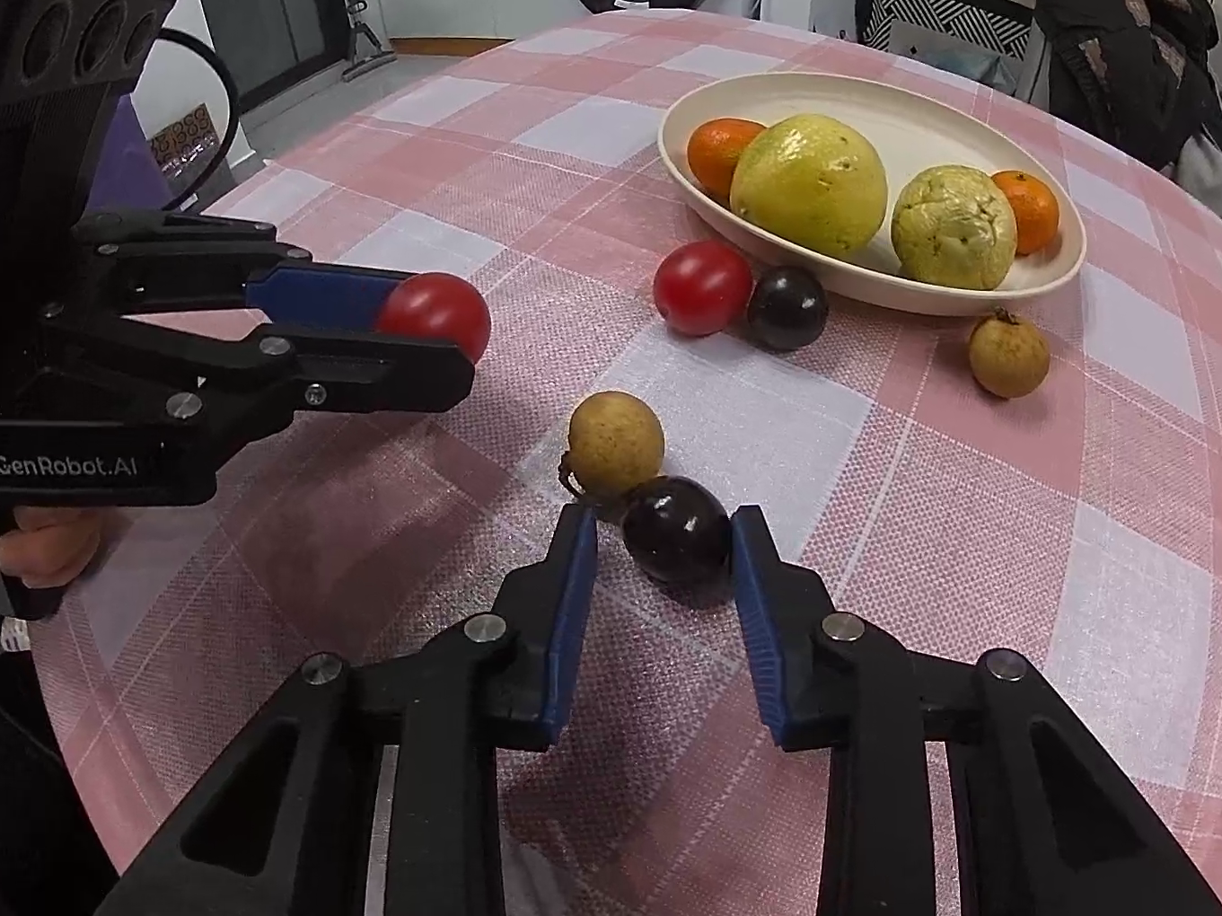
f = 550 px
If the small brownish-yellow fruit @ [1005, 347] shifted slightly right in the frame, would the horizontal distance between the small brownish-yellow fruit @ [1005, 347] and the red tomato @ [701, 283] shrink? no
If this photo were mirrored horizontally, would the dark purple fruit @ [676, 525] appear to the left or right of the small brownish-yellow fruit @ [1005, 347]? right
